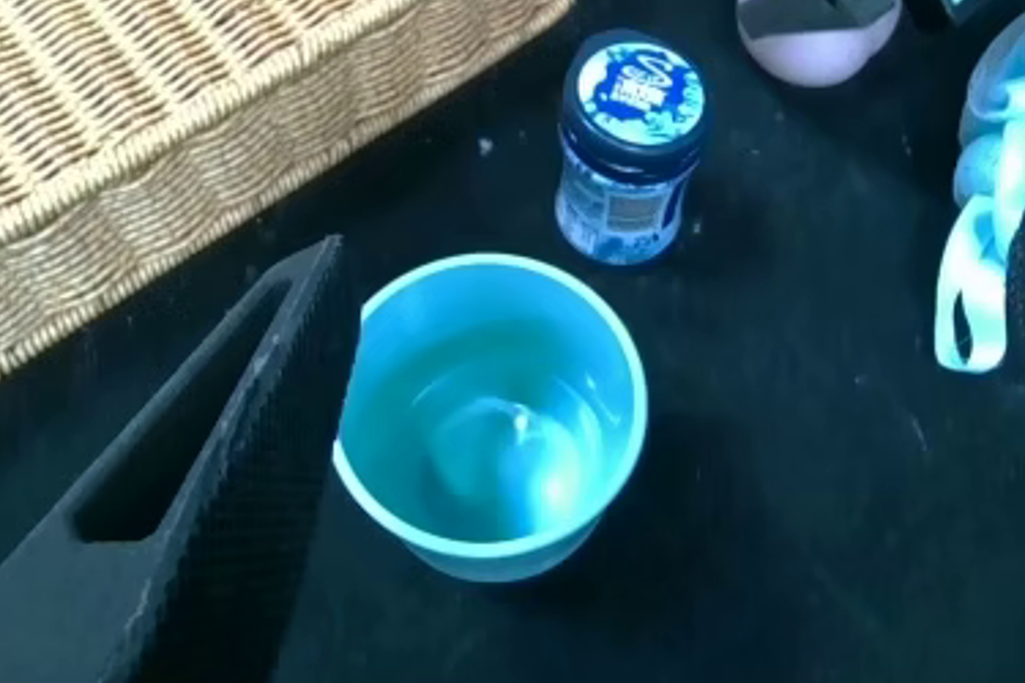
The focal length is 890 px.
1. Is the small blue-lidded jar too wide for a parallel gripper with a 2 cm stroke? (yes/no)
Yes
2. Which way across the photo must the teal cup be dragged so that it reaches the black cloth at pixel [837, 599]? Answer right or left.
Right
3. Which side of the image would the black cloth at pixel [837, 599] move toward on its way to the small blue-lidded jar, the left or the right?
Left
